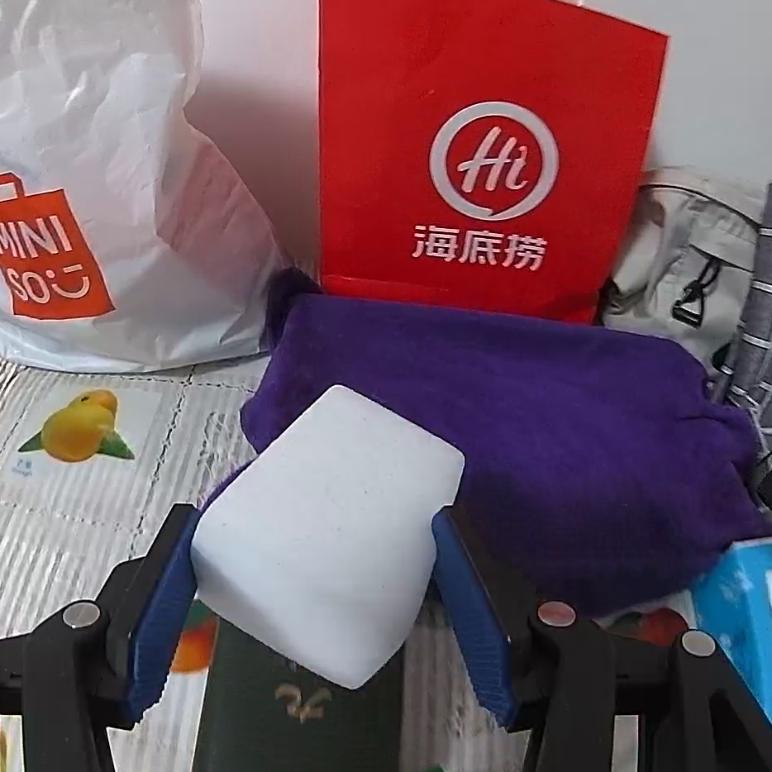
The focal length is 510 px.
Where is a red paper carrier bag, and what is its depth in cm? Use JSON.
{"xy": [483, 144], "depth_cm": 28.2}
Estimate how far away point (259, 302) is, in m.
0.362
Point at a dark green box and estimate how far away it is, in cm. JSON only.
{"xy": [293, 731], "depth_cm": 16.0}
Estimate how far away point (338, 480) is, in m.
0.120
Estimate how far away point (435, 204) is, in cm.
31.9
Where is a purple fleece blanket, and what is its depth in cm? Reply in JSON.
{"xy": [558, 425], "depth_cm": 33.8}
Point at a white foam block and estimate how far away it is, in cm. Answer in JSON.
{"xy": [326, 549], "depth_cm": 10.2}
